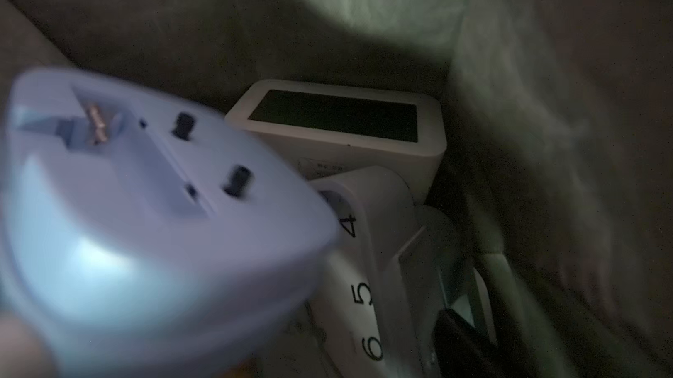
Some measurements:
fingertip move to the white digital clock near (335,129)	Right by 2.0 centimetres; up by 3.4 centimetres; forward by 9.6 centimetres.
